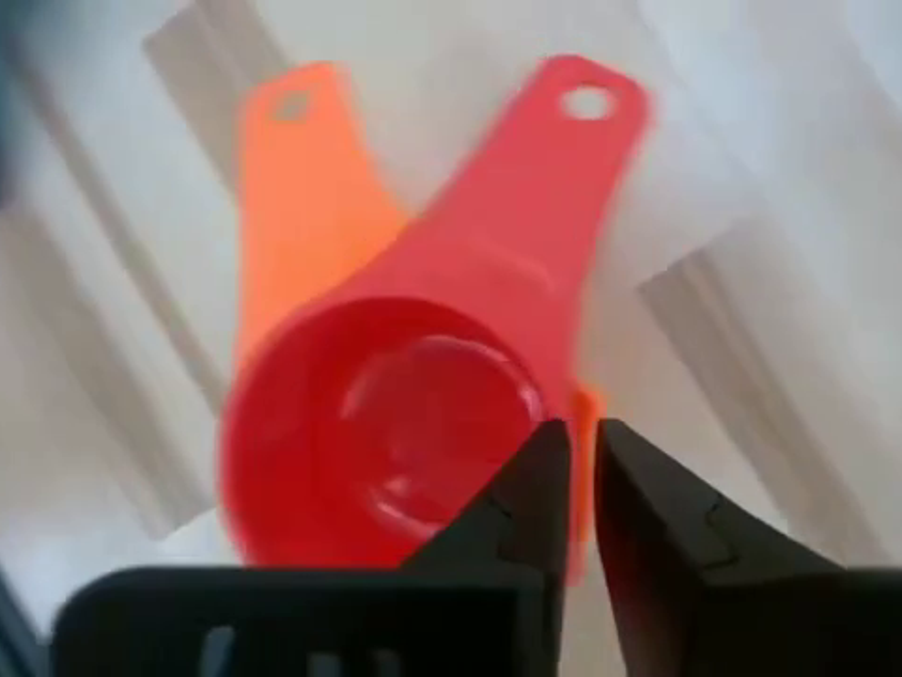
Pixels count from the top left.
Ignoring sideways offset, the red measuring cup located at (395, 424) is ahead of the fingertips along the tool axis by 2.0in.
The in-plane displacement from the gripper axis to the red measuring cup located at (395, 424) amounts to 1.8in to the left and 0.9in down.
